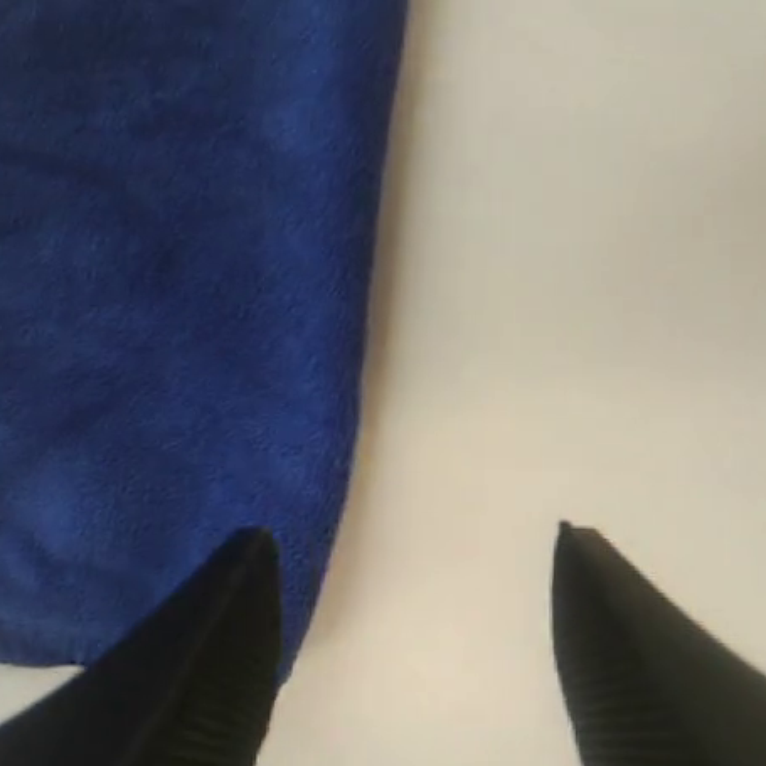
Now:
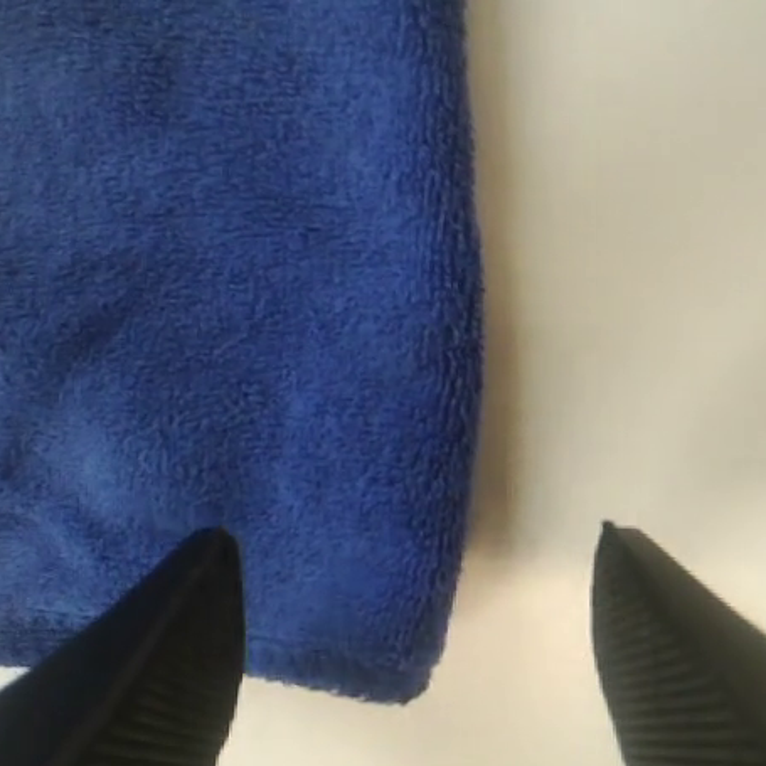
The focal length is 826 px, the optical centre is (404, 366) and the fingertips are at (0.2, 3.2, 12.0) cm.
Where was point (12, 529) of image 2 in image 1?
out of view
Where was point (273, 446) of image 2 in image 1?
[195, 519]
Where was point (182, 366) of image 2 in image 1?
[139, 453]
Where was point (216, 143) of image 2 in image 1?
[194, 314]
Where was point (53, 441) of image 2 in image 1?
[23, 492]
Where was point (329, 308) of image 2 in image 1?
[252, 431]
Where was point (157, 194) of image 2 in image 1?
[145, 336]
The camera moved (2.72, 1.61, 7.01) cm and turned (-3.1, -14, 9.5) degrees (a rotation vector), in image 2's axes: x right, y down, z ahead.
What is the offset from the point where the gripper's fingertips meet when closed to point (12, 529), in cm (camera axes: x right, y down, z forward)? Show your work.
In image 1: out of view, so can't triangulate
Depth ~ 15.1 cm
Right of the camera = (x - centre x) * depth / focal length = (12 - 404) * 15.1 / 826 = -7.2 cm
Down from the camera = (y - centre y) * depth / focal length = (529 - 366) * 15.1 / 826 = 3.0 cm
From the fingertips = (right, down, depth) - fingertips = (-7.2, 3.0, 15.1) - (0.2, 3.2, 12.0) = (-7.4, -0.2, 3.1) cm
Between the fingers? no
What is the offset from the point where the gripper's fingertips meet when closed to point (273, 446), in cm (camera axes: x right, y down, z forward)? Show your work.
In image 1: (195, 519)
Lens distortion: small
Without the rotation = (195, 519) rotated by (3.1, 14, -9.5) degrees = (424, 484)
Disparity in x = 424 - 273 = 151 px
Pixels from centre = 424 - 404 = 20 px
Depth = (focal length * move right - pixels from centre * move ahead) / disparity = (826 * 2.72 - 20 * 7.01) / 151 = (2246.72 - 140.2) / 151 = 2106.52 / 151 = 14.0 cm
Right of the camera = (x - centre x) * depth / focal length = (273 - 404) * 14.0 / 826 = -2.2 cm
Down from the camera = (y - centre y) * depth / focal length = (446 - 366) * 14.0 / 826 = 1.4 cm
From the fingertips = (right, down, depth) - fingertips = (-2.2, 1.4, 14.0) - (0.2, 3.2, 12.0) = (-2.4, -1.8, 2.0) cm
Between the fingers? no
